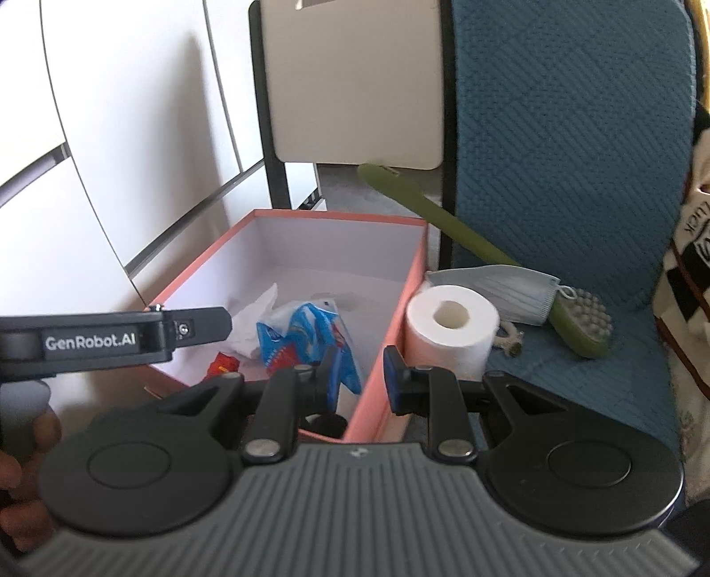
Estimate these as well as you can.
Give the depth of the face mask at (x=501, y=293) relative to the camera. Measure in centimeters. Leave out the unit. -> 41.3
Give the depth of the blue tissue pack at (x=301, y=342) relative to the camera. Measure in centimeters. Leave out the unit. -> 37.2
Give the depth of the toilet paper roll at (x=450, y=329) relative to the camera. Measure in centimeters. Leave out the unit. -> 33.8
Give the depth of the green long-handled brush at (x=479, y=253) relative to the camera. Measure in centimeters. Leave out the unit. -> 42.5
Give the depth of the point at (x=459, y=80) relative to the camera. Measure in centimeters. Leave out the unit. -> 35.1
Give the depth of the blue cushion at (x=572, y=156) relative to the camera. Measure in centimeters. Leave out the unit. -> 34.9
